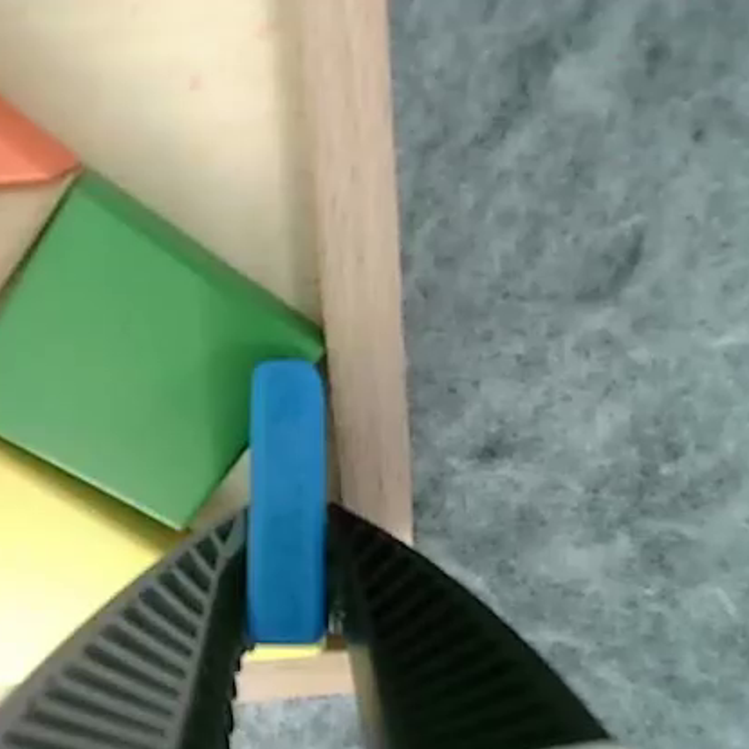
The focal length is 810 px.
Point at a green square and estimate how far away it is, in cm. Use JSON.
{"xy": [120, 352], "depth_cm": 10.7}
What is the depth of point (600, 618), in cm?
14.2
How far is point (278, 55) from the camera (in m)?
0.096
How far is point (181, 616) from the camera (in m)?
0.099
